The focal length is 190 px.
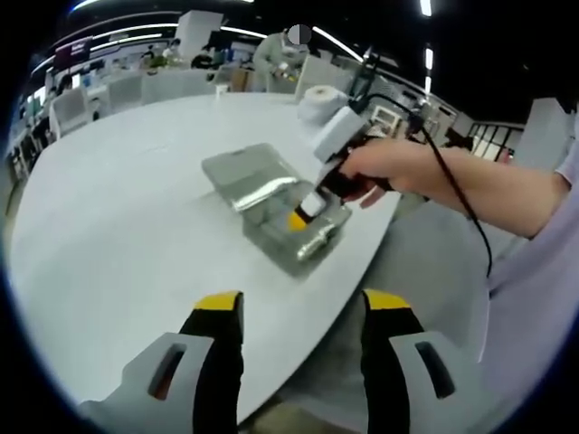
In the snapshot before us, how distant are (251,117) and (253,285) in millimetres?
715

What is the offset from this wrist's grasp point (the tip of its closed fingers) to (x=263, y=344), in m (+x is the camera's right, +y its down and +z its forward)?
(-0.037, 0.108, 0.061)

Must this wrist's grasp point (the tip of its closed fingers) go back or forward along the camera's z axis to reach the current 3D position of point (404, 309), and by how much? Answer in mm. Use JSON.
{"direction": "back", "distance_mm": 47}

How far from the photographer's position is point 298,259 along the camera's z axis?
249mm

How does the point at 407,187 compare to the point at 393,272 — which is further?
the point at 393,272

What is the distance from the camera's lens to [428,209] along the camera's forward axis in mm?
349

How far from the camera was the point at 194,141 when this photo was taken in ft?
1.577

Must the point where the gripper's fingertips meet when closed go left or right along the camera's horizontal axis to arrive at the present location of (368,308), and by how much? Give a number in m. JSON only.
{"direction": "right", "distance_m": 0.039}

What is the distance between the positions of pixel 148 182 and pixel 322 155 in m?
0.361

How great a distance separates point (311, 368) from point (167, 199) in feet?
1.191

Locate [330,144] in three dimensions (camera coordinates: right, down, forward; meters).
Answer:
(0.034, -0.068, 0.189)

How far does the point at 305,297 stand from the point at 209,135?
21.14 inches

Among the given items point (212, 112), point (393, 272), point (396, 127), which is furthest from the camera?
point (396, 127)

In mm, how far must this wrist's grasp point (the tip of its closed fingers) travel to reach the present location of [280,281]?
144

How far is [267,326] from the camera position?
204 millimetres

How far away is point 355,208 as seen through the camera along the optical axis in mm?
440

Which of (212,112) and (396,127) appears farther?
(396,127)

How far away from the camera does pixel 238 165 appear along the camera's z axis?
1.097 ft

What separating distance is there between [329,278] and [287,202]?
0.143m

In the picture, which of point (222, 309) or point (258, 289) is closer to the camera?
point (222, 309)

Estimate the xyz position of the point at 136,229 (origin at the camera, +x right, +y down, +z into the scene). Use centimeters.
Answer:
(-26.7, 3.2, 23.5)

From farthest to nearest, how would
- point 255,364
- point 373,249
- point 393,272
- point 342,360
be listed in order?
1. point 373,249
2. point 393,272
3. point 342,360
4. point 255,364

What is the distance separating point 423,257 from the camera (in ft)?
0.913

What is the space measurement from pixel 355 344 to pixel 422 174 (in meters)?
0.227

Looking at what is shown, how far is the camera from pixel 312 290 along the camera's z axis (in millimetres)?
259

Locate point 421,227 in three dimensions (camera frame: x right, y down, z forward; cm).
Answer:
(25.5, 3.6, 33.7)

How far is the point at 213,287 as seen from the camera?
221mm
